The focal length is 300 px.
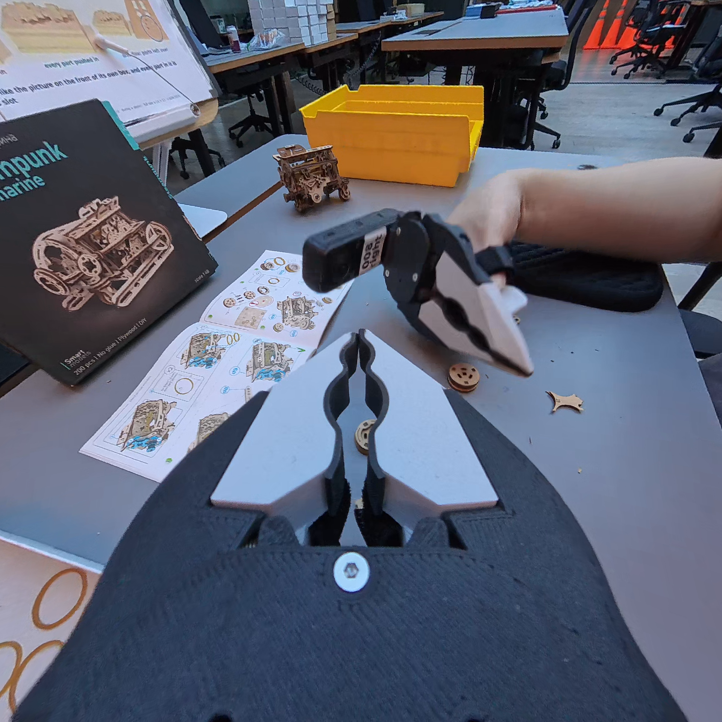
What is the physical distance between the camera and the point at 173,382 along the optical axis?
27.9 centimetres

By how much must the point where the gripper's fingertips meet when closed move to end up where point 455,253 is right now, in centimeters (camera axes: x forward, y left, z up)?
(6.1, -6.8, 6.1)

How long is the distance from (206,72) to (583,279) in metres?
0.537

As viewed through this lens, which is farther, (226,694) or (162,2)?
(162,2)

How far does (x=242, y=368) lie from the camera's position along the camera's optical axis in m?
0.284

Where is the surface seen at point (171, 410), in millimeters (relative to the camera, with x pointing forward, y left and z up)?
(262, 164, -43)

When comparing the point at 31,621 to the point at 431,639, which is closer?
the point at 431,639

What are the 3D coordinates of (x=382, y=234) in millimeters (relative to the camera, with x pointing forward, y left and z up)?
(259, -19, 108)

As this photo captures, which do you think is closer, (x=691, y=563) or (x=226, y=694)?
(x=226, y=694)

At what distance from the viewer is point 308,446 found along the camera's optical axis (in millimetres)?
77

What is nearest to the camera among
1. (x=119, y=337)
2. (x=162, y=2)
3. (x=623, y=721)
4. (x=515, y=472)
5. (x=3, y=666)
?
(x=623, y=721)

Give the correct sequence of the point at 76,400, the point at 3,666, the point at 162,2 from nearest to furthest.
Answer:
the point at 3,666
the point at 76,400
the point at 162,2

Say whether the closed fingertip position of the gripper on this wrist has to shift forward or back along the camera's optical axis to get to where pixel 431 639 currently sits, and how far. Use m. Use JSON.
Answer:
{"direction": "back", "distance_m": 0.110}

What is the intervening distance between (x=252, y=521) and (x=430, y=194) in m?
0.575

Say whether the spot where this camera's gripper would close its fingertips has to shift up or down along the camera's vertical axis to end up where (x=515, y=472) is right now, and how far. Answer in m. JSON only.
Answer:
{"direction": "down", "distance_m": 0.040}

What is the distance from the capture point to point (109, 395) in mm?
276

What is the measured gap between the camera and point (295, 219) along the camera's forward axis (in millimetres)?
480

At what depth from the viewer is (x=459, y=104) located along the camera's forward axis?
0.592 metres

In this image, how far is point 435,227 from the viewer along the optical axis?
22.6 centimetres

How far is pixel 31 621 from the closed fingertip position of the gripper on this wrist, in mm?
253

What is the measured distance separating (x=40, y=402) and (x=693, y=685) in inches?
19.10

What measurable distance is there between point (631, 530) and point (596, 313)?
0.215 metres

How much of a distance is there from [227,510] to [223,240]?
47.0cm

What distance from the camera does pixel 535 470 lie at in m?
0.071

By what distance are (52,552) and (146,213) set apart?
29.2cm

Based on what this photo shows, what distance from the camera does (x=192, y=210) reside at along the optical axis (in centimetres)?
50.8

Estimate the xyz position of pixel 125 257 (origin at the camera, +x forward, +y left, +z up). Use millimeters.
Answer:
(293, 228, 100)
